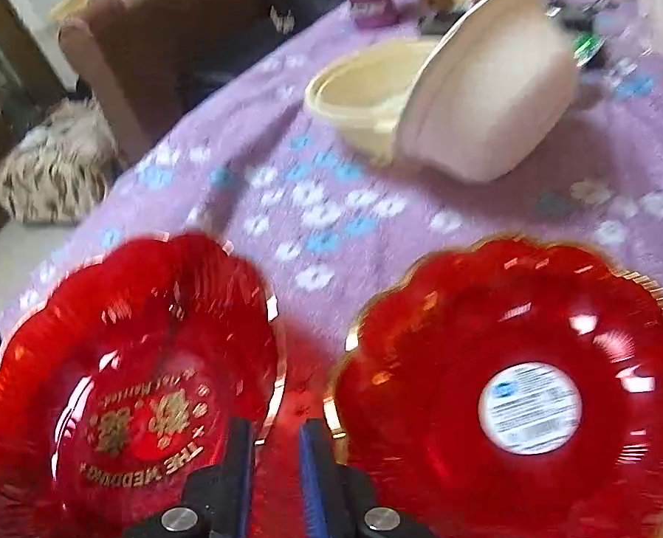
The z-distance from the camera to point column 289, row 83 is 466 millimetres.
The real-world distance between point column 289, row 83 and point column 524, row 474 is approximately 435 millimetres.
Point column 524, row 474 is at a depth of 158 millimetres.
The camera sees point column 630, row 410 at a depth of 160 millimetres.
The direct distance between point column 570, row 331 and point column 80, row 187 works out to 1937 millimetres.
Comparing how far point column 232, row 113 and point column 252, row 254 are from the camera, the farther is point column 232, row 113.
The distance separating point column 252, row 254 and point column 630, row 410 is roughly 237 millimetres.
